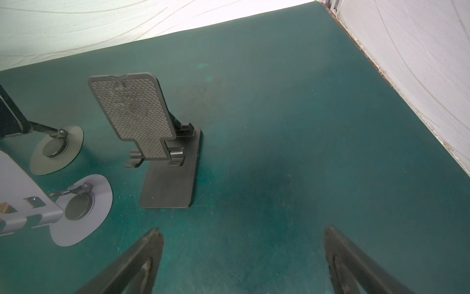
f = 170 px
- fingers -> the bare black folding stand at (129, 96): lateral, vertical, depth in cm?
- Move 10.7 cm to the left, 5.3 cm up and 10.2 cm forward.
